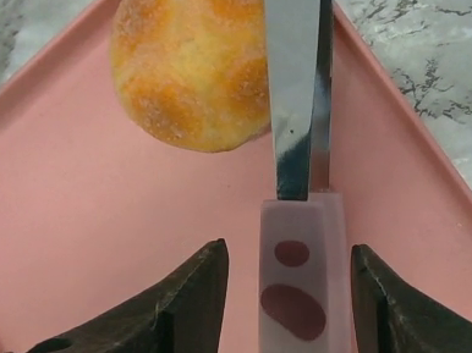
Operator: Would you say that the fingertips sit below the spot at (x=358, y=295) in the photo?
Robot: No
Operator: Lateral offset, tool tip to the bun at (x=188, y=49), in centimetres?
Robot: Left: 3.1 centimetres
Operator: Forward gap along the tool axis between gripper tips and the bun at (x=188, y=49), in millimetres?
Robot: 52 millimetres
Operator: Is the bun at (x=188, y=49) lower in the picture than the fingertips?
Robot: No
